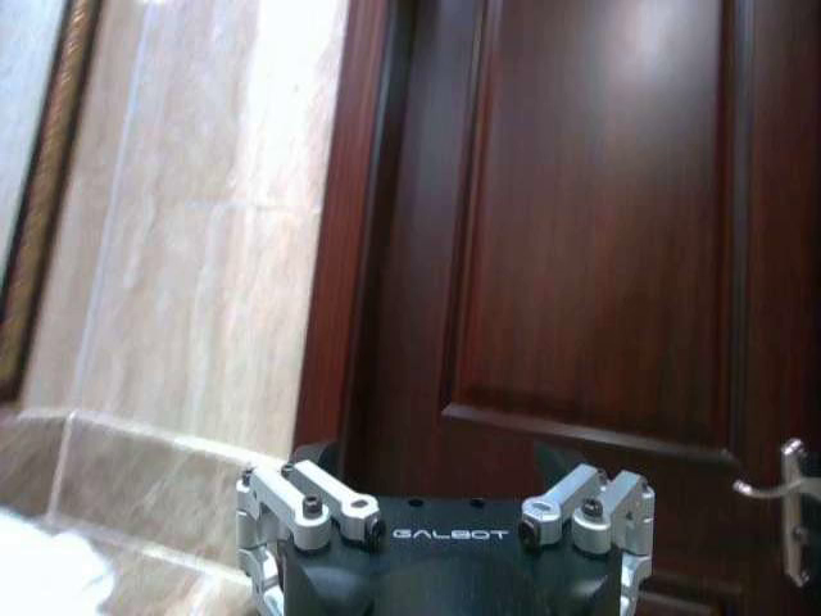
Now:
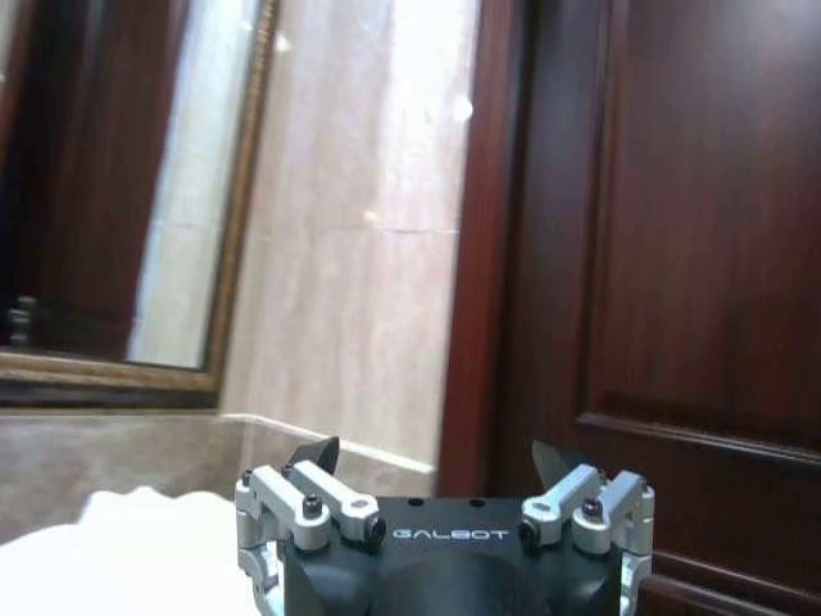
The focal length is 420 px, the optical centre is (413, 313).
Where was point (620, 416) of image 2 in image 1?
[481, 407]
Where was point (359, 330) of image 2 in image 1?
[211, 313]
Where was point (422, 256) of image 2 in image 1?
[285, 235]
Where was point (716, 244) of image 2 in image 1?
[570, 244]
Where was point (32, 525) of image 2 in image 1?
out of view
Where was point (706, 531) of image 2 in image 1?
hidden
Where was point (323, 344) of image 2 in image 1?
[168, 328]
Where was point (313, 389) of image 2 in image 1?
[153, 379]
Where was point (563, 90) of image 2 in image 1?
[440, 78]
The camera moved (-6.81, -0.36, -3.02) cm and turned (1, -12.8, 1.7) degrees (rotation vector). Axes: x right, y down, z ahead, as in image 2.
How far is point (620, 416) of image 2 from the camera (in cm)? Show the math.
In image 1: (481, 407)
Lens distortion: small, but non-square pixels can throw off triangulation
Estimated depth: about 65.5 cm
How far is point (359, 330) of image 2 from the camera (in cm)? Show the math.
In image 1: (211, 313)
Lens distortion: small
With the camera's turn undone = (211, 313) rotated by (-1, 12.8, -1.7) degrees = (317, 324)
Parallax in x = 317 - 359 = -42 px
Pixels from centre = 317 - 413 = -96 px
Depth = (focal length * move right - pixels from centre * move ahead) / parallax = (420 * (-6.81) - (-96) * (-3.02)) / (-42) = (-2860.2 - 289.92) / (-42) = -3150.12 / (-42) = 75.0 cm
